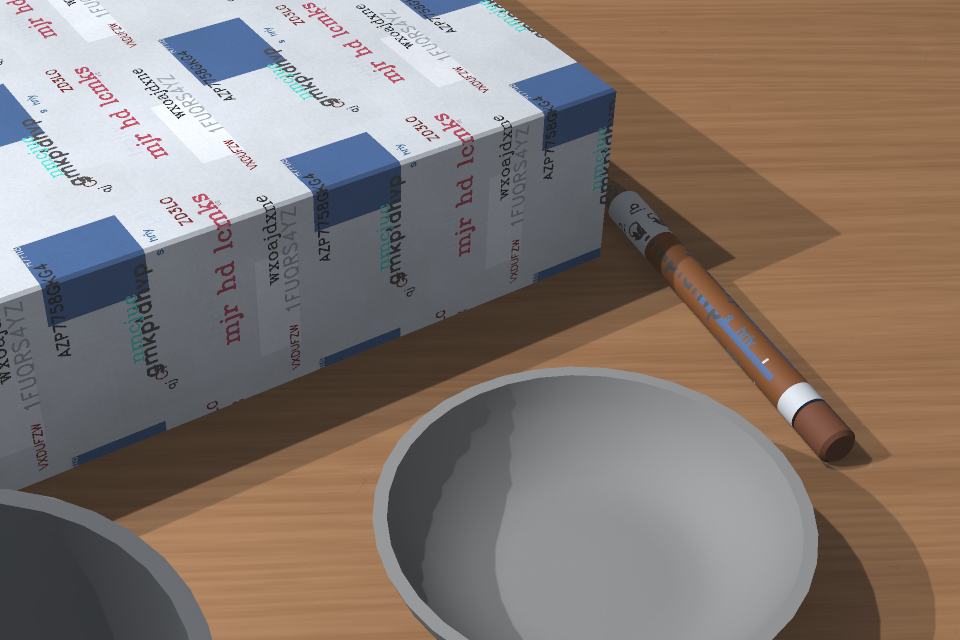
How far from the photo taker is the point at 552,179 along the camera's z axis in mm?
419

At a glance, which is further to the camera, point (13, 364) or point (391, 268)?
point (391, 268)

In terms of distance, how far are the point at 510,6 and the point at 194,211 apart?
8.75 inches

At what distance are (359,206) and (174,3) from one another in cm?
9.8

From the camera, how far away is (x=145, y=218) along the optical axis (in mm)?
364

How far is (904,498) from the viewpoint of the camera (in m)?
0.380

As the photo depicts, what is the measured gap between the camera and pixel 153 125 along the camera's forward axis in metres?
0.393

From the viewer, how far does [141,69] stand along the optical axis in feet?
1.356

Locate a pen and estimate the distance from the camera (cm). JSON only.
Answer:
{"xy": [731, 326], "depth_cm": 41.3}

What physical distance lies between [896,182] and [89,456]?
0.819ft

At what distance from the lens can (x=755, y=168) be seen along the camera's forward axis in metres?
0.486

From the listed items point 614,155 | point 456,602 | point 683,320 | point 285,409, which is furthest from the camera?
point 614,155

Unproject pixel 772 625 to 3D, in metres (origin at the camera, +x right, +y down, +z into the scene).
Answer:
(0.058, 0.060, 0.319)

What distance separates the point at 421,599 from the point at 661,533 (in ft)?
0.207

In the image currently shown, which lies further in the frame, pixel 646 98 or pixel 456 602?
pixel 646 98

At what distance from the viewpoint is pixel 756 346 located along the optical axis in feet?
1.333

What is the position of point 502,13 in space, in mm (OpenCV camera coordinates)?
(6, -84, 442)

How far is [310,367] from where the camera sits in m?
0.406
